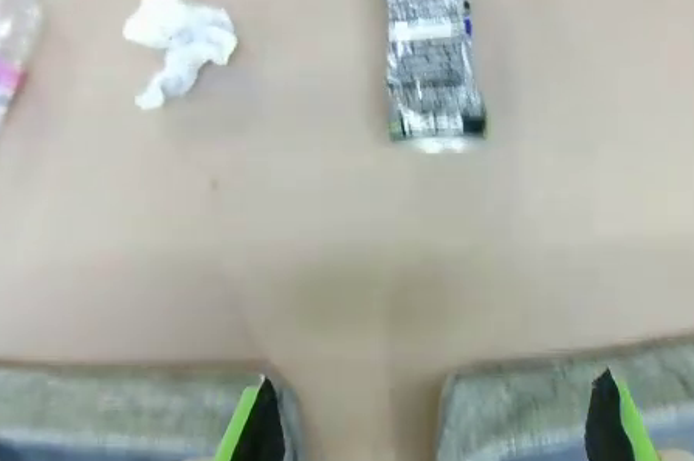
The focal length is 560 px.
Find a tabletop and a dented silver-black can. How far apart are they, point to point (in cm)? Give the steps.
Tabletop: pixel (597, 223), depth ≈ 31.4 cm
Dented silver-black can: pixel (429, 37), depth ≈ 25.5 cm
Gap in the image plane ≈ 13.2 cm
Depth gap = 31.4 − 25.5 = 5.9 cm
Straight-line distance = √(gap in the image plane² + depth gap²) = √(13.2² + 5.9²) = 14.5 cm
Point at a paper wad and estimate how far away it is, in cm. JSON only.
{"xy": [177, 44], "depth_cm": 26.2}
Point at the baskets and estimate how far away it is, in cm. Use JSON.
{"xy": [683, 378], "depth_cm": 27.3}
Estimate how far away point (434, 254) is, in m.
0.31
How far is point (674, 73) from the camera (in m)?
0.30
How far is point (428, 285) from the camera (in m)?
0.32
